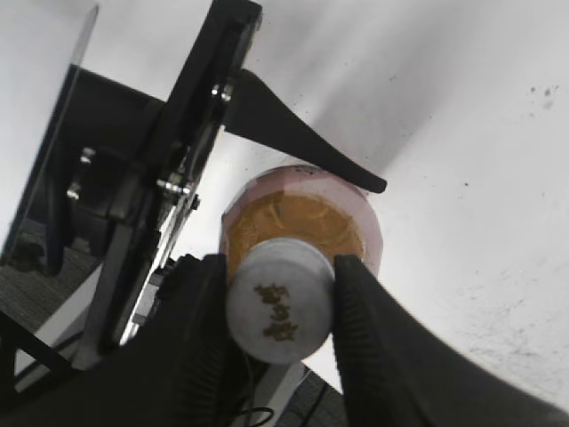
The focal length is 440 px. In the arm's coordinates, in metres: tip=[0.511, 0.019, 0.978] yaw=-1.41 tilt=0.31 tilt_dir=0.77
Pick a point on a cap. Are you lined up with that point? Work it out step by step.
Cap: at (280, 298)
Spot straight below the gripper: (282, 288)
Error right in the picture ≈ 0.001 m
Error up in the picture ≈ 0.002 m
Picture right, in the arm's axes = (cos(yaw), sin(yaw)) = (cos(-1.41), sin(-1.41)) = (0.160, -0.987)
Picture up, in the arm's axes = (-sin(yaw), cos(yaw)) = (0.987, 0.160)
Move = error right × picture right + error up × picture up = 0.001 × (0.160, -0.987) + 0.002 × (0.987, 0.160) = (0.002, -0.001) m
Goal = tip + move = (0.511, 0.019) + (0.002, -0.001) = (0.513, 0.018) m
Length of the move = √(0.002² + (-0.001)²) = 0.002 m
Lined up (within 0.02 m)? 0.002 < 0.02, so yes
